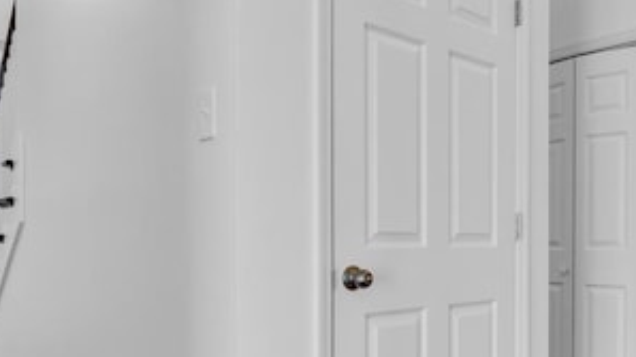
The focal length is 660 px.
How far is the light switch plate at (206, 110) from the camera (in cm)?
159.9
